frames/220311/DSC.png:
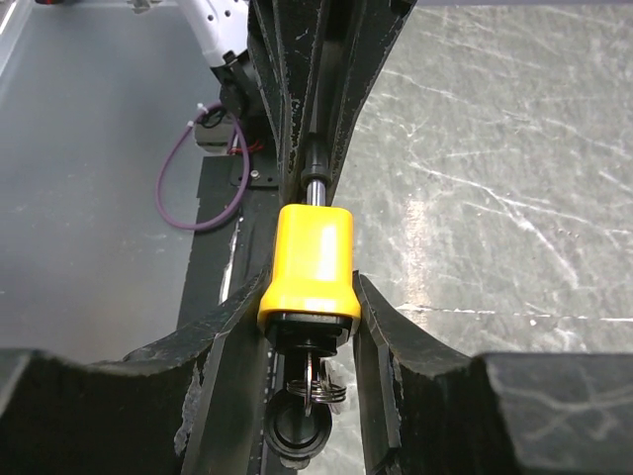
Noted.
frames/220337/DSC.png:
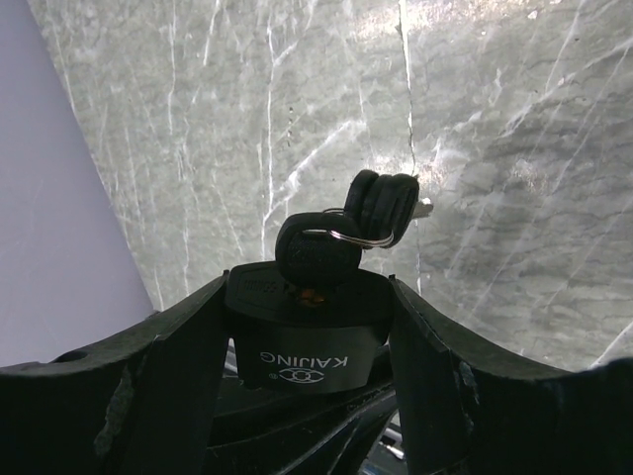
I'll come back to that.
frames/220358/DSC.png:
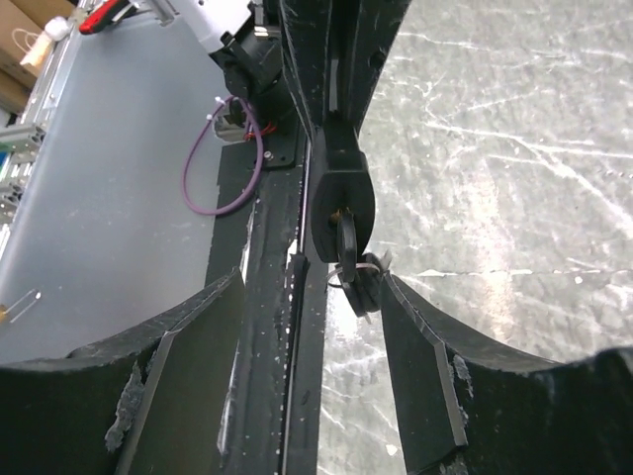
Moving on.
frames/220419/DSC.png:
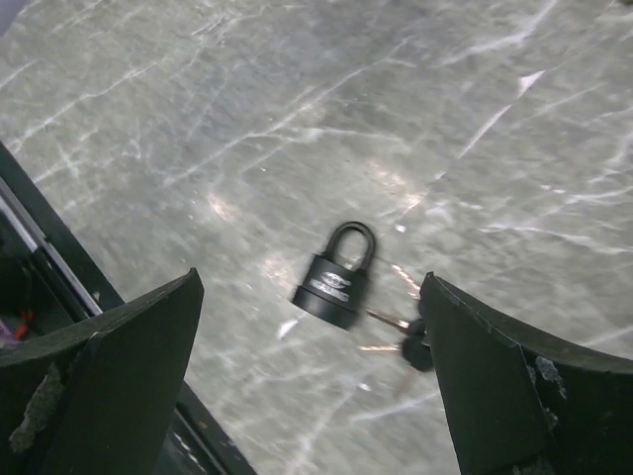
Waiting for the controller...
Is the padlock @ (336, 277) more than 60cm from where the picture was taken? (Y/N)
N
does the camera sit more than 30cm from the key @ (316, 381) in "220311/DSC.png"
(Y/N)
N
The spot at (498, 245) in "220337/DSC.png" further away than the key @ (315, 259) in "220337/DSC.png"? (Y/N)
Y
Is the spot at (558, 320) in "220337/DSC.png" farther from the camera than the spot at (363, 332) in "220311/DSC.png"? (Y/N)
Y
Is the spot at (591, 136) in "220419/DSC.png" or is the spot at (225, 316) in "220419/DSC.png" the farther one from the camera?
the spot at (225, 316) in "220419/DSC.png"
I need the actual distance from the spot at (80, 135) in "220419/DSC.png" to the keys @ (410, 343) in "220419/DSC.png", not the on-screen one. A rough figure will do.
42cm
